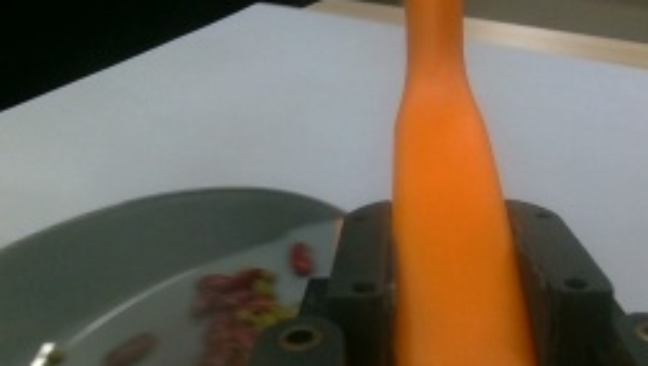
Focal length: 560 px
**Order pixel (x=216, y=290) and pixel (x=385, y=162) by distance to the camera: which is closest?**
Pretty sure it's pixel (x=216, y=290).

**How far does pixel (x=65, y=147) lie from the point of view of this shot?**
Depth: 37.3 cm.

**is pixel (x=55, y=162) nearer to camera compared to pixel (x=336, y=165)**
no

